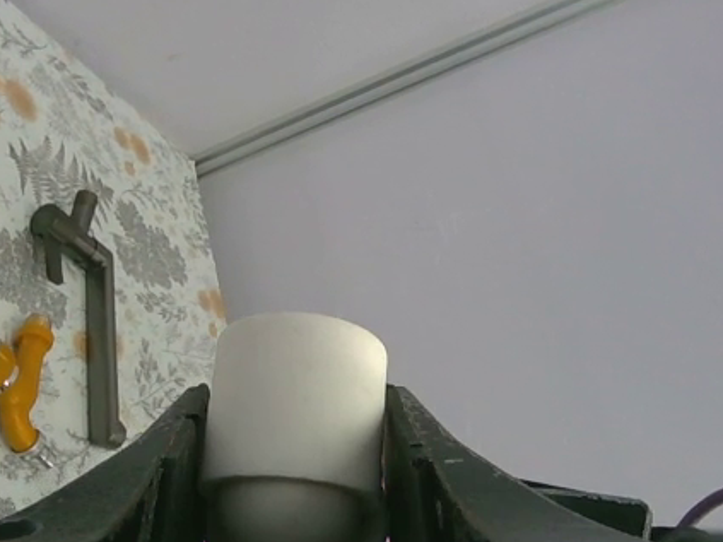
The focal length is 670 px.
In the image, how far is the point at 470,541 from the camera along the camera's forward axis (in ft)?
0.259

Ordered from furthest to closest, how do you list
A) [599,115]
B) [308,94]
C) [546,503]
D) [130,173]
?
1. [308,94]
2. [599,115]
3. [130,173]
4. [546,503]

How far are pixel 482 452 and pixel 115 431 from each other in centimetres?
45.6

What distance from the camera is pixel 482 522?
78 millimetres

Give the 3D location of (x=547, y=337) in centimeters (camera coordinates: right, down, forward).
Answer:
(22.4, 8.2, 82.8)

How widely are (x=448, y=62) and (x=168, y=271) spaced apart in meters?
0.478

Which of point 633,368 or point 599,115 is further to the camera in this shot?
point 599,115

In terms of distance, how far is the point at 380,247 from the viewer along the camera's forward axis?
91.7 cm

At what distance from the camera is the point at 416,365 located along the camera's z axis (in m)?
0.861

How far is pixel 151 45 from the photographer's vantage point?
775 millimetres

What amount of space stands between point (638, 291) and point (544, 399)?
0.168 meters

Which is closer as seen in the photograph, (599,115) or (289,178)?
(599,115)

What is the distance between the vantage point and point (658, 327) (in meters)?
0.798

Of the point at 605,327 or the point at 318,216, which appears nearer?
the point at 605,327

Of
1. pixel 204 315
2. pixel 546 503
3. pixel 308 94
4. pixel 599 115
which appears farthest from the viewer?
pixel 308 94

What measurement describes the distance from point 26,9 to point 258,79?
0.301 m

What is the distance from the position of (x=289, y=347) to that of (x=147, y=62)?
762mm

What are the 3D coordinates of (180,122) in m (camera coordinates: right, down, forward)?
(-0.249, -0.203, 0.917)

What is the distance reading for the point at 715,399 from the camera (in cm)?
76.1

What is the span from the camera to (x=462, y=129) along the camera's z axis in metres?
0.933

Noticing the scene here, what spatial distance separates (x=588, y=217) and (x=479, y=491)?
815 mm

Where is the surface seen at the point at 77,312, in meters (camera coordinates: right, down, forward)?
(-0.252, 0.036, 0.575)

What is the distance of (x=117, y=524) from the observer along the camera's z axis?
0.075m
